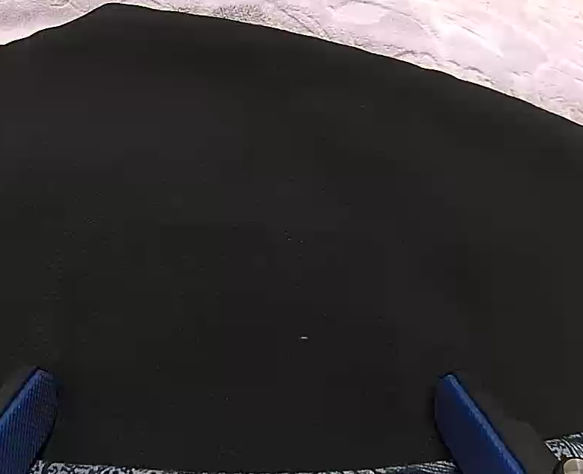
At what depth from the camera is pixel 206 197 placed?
13.2 cm

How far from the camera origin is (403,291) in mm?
128

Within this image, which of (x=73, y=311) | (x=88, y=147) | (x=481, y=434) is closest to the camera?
(x=481, y=434)

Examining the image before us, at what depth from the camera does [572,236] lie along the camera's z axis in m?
0.15

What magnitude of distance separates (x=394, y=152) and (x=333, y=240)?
0.04 metres

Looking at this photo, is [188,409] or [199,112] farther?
[199,112]

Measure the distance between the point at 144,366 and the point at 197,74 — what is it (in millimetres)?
102

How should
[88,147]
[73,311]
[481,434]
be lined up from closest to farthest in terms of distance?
[481,434], [73,311], [88,147]

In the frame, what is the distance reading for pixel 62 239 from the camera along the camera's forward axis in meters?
0.12

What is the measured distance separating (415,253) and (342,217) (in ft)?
0.08

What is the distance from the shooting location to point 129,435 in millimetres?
97

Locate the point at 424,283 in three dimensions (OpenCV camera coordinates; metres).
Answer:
(0.039, 0.013, 0.130)

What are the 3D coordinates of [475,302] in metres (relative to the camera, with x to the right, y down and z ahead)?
(0.056, 0.020, 0.129)

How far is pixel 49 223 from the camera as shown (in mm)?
120

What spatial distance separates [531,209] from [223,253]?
111 mm

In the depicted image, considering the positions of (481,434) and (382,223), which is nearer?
(481,434)

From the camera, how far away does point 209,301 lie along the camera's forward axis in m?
0.12

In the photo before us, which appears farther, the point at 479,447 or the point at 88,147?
the point at 88,147

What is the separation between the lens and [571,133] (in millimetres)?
178

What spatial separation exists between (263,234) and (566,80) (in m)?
0.20

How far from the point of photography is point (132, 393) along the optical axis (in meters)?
0.10

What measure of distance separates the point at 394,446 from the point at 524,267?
7.4cm

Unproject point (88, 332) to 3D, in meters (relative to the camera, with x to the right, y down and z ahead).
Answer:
(-0.052, 0.025, 0.107)
